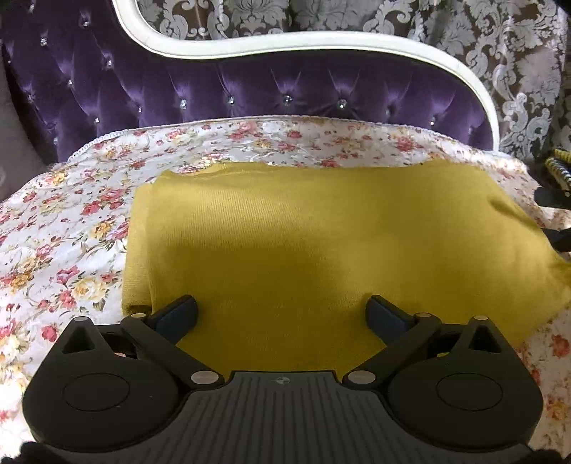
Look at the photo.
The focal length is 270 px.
<question>For this image, determine the depth of the floral bedspread at (64, 228). Use a full sentence.</question>
<answer>The camera sees the floral bedspread at (64, 228) at a depth of 199 mm.</answer>
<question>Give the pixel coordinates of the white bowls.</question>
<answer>I can't find the white bowls in this picture.</answer>
<question>Is there a purple tufted headboard in this image?</question>
<answer>yes</answer>
